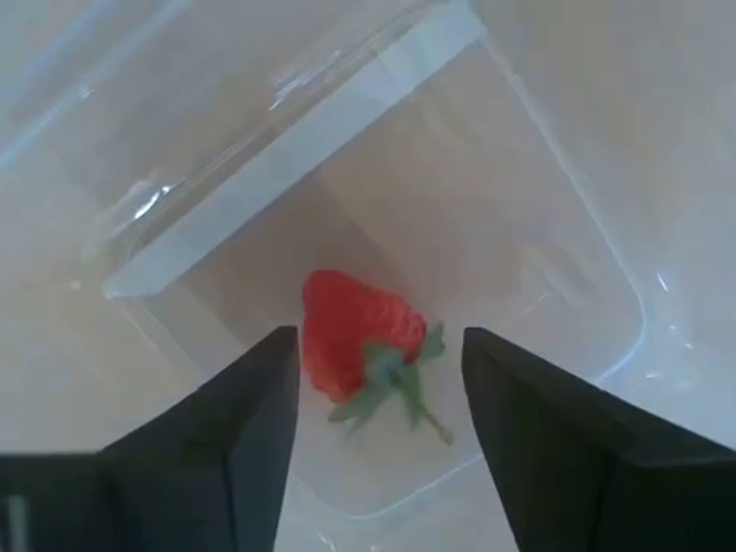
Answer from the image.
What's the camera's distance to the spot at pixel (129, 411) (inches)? 6.0 in
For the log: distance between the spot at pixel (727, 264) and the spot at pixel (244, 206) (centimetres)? 13.9 cm
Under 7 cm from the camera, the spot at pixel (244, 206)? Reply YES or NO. NO
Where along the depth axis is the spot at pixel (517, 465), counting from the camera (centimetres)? 8.4 cm
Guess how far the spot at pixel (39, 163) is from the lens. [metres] 0.129 m
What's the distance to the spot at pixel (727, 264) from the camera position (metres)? 0.148 m
